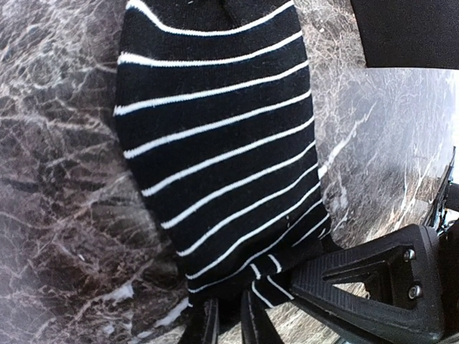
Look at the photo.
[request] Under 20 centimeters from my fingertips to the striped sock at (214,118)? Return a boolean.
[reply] True
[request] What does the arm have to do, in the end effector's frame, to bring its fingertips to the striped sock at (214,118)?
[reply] 0.5 centimeters to the left / 6.9 centimeters up / 1.5 centimeters forward
